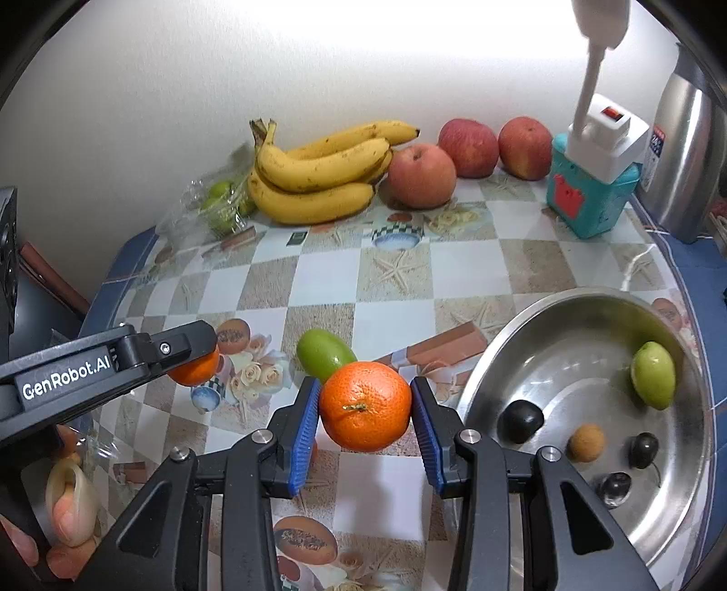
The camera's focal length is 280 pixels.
the surface at (171, 278) camera depth - 34.2 centimetres
the surface at (519, 110) compared to the surface at (173, 268), nearer - the surface at (519, 110)
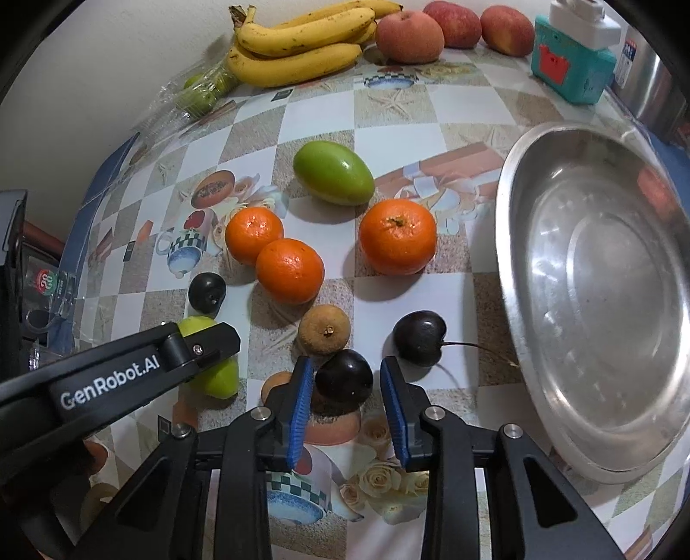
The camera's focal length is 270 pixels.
the surface at (189, 113) camera depth - 25.3 centimetres
the surface at (319, 356) compared to the surface at (358, 383), nearer - the surface at (358, 383)
